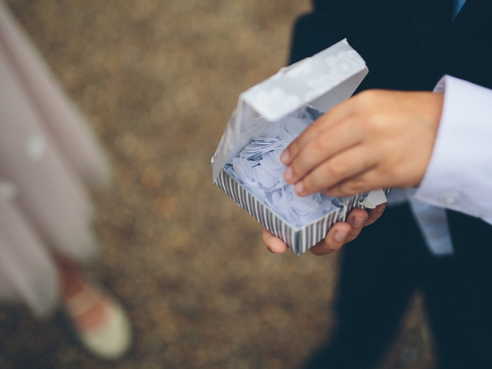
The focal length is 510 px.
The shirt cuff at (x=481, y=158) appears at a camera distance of 0.331 metres.
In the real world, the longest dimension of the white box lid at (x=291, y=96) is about 0.124 metres.
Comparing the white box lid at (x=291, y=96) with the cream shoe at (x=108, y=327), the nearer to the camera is the white box lid.
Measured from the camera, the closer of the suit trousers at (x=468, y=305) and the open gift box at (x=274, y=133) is the open gift box.
